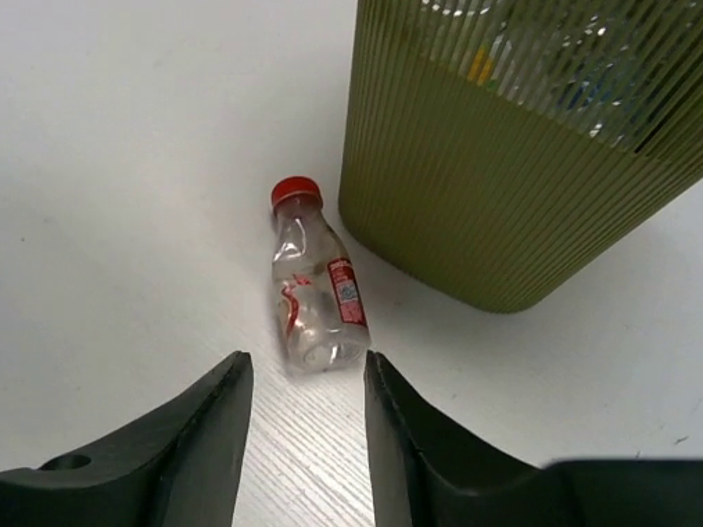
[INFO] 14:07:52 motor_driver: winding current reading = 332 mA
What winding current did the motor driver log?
332 mA
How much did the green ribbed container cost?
The photo can't show what the container cost.
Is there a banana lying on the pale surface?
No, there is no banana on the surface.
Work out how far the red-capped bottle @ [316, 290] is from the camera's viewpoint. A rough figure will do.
Approx. 381 millimeters.
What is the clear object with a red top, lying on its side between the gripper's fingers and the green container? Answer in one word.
Bottle
